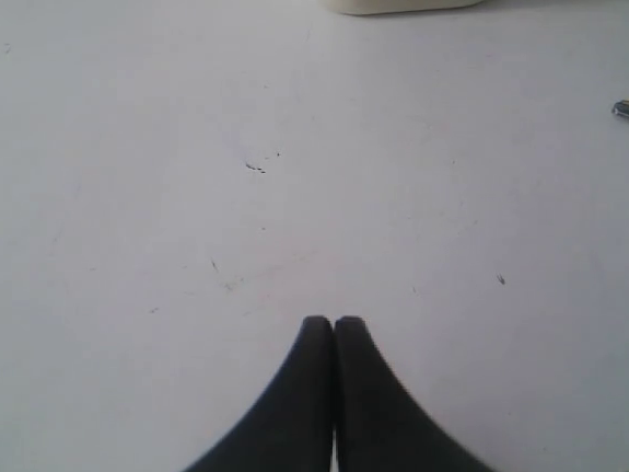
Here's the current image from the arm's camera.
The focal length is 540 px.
direct distance the spot at (x=380, y=325)–the spot at (x=600, y=326) (cm): 9.3
straight-line distance the spot at (x=176, y=352) to the spot at (x=92, y=56) (cm): 27.2
depth separation the spot at (x=470, y=371) to the spot at (x=92, y=56) (cm): 18.4
distance the spot at (x=470, y=371) to the spot at (x=209, y=400) (cm): 10.8
the spot at (x=209, y=400) range from camera (cm): 22.7
